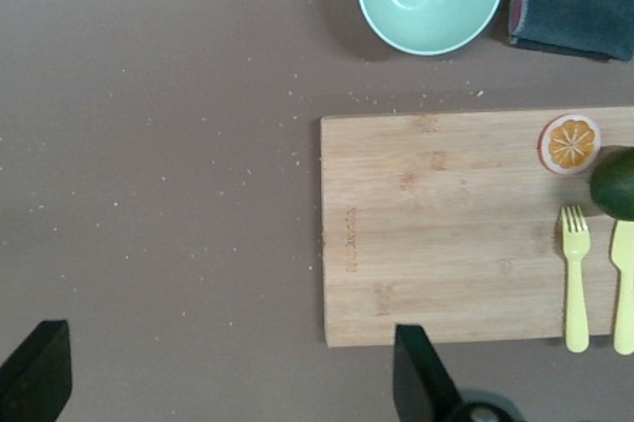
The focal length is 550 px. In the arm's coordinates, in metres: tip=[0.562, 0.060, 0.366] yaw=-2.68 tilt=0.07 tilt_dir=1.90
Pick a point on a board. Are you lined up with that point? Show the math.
Board: at (455, 222)
Going straight down, the gripper lands at: (261, 128)
Gap right in the image ≈ 0.186 m
Gap up in the image ≈ -0.093 m
Image right, in the arm's axes = (cos(yaw), sin(yaw)) = (cos(-2.68), sin(-2.68)) = (-0.895, -0.445)
Image up, in the arm's axes = (-sin(yaw), cos(yaw)) = (0.445, -0.895)
Move = gap right × image right + gap up × image up = 0.186 × (-0.895, -0.445) + (-0.093) × (0.445, -0.895) = (-0.208, 0.000) m
Target = tip + move = (0.562, 0.060) + (-0.208, 0.000) = (0.354, 0.060) m
Distance to move = √((-0.208)² + 0.000²) = 0.208 m
Lined up (within 0.02 m)? 0.208 ≥ 0.02, so no
